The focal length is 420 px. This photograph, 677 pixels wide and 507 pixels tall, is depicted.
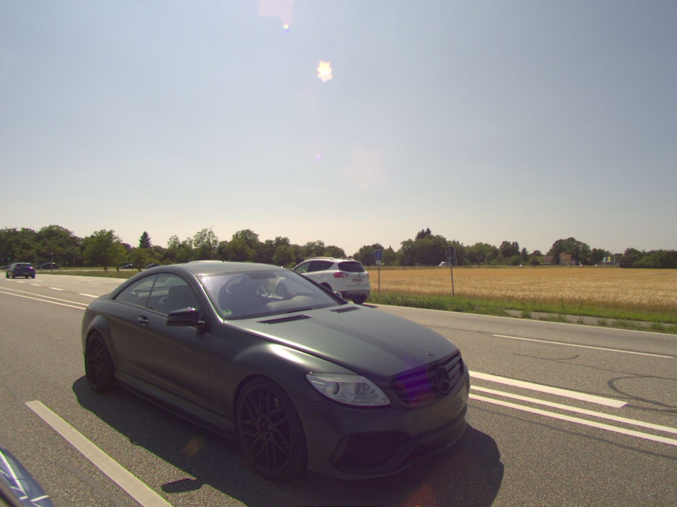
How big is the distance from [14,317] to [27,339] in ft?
14.2

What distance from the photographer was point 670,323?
12.9 metres

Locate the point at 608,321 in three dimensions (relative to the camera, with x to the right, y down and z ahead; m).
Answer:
(8.60, 2.12, 13.46)

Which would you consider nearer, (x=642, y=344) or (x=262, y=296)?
(x=262, y=296)

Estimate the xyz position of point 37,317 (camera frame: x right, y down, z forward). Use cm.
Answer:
(-803, 166, 1130)

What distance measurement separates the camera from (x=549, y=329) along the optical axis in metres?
9.98

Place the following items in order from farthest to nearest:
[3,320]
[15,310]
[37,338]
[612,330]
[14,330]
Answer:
[15,310]
[3,320]
[612,330]
[14,330]
[37,338]

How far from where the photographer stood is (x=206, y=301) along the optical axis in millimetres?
5538

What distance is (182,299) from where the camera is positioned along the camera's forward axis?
5.60 metres

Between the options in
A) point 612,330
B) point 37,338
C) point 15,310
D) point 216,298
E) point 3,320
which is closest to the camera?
point 216,298

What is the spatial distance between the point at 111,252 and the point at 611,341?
255 ft

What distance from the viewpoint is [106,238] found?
2845 inches

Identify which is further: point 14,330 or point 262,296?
point 14,330

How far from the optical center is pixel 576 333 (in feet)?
30.8

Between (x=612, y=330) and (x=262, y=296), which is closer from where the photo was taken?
(x=262, y=296)

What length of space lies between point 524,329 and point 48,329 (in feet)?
34.9

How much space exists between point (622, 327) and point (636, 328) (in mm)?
400

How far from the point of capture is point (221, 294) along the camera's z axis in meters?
5.28

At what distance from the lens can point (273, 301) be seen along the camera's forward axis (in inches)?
208

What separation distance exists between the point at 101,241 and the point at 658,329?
77712 mm

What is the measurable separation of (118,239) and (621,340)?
77.3 meters

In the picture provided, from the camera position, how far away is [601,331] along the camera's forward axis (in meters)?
9.53

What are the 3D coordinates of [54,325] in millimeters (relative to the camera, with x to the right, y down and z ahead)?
(-6658, 1645, 9911)
